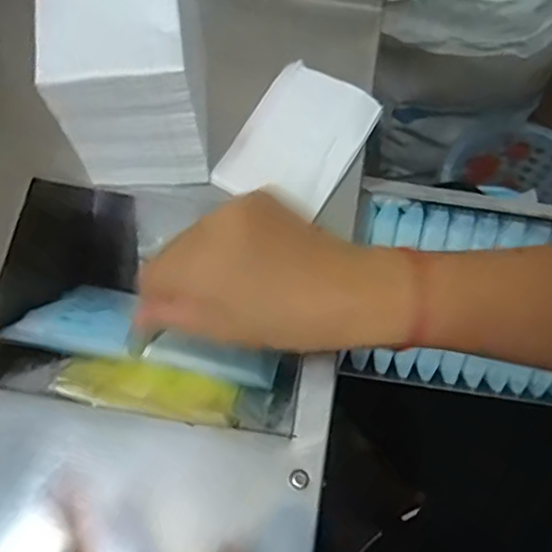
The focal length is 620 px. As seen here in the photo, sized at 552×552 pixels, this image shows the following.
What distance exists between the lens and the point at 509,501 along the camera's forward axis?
0.642 metres

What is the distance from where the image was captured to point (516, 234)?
1.344 feet

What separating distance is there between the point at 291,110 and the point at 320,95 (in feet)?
0.072

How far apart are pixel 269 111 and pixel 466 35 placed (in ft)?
1.220

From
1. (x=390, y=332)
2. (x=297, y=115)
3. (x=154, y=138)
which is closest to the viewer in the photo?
(x=390, y=332)

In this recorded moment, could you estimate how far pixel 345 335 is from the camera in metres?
0.292

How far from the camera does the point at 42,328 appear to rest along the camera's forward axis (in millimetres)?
356

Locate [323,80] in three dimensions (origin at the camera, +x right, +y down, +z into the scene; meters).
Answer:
(0.029, -0.120, 0.395)

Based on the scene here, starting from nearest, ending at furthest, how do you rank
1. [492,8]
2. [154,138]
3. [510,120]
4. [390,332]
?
[390,332]
[154,138]
[492,8]
[510,120]

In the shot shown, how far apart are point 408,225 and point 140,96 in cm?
20.0

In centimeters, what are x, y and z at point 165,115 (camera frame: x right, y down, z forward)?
(-5.6, -7.9, 31.4)

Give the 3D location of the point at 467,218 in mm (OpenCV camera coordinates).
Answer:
(126, -36, 412)

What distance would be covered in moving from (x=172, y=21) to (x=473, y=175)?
83.4cm

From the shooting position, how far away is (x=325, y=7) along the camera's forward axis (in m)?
0.445

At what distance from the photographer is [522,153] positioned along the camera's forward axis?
3.359 feet

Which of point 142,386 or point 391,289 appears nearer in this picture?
point 391,289

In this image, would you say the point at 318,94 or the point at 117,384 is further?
the point at 318,94

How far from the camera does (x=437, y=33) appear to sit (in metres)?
0.675

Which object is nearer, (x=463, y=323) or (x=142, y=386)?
(x=463, y=323)

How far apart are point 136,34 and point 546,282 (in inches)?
9.02

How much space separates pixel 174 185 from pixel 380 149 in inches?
27.49

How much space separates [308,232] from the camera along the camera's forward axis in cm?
29.7

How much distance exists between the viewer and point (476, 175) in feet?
3.465
